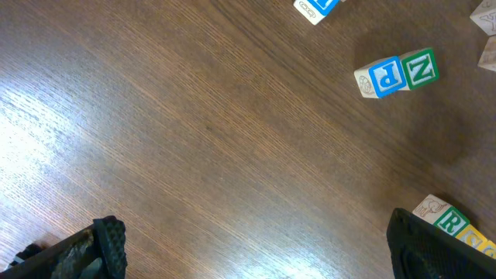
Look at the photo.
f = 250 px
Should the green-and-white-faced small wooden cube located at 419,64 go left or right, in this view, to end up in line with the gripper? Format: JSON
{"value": "left"}
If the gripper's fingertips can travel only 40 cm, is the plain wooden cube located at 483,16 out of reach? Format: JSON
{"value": false}
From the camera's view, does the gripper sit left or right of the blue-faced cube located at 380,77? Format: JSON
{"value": "left"}
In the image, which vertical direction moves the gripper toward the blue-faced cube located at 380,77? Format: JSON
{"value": "up"}
